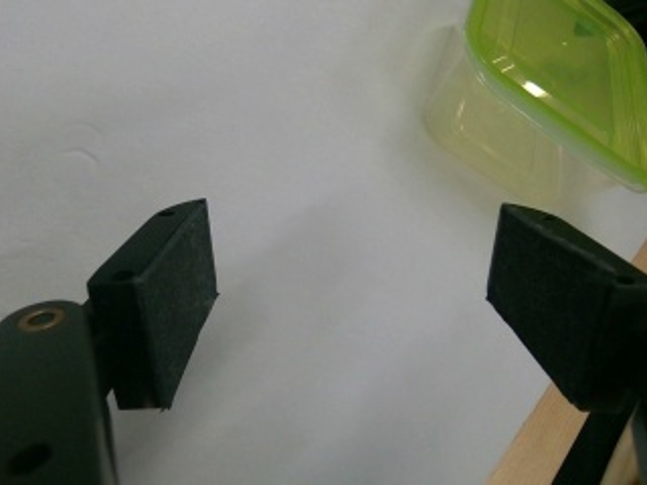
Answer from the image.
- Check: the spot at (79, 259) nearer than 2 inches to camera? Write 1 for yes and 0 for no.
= 0
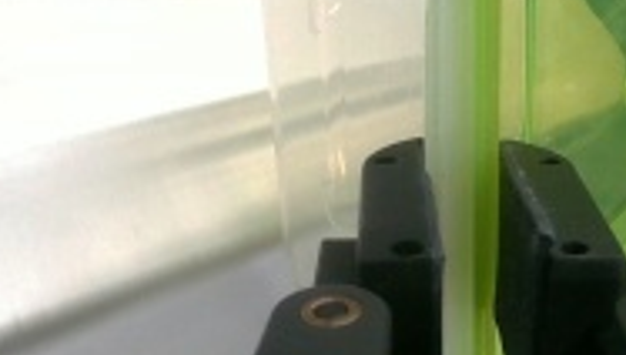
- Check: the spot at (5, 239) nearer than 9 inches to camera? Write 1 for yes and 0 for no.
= 0
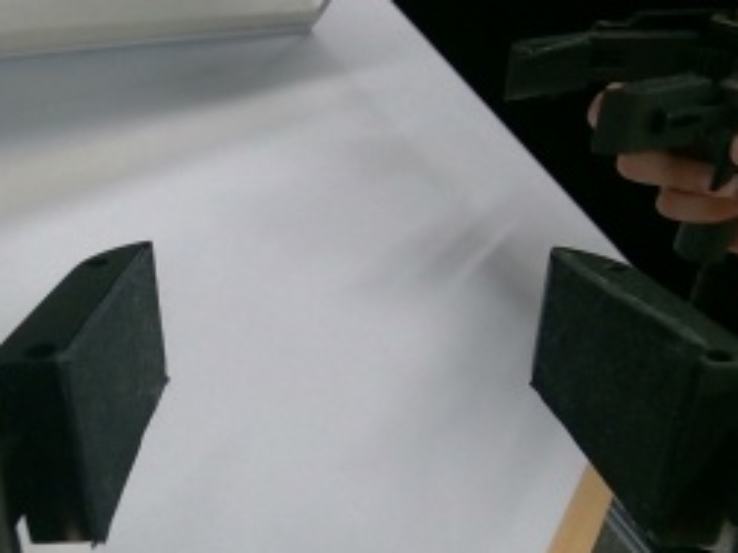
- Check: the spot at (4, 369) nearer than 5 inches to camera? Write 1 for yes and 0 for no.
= 1
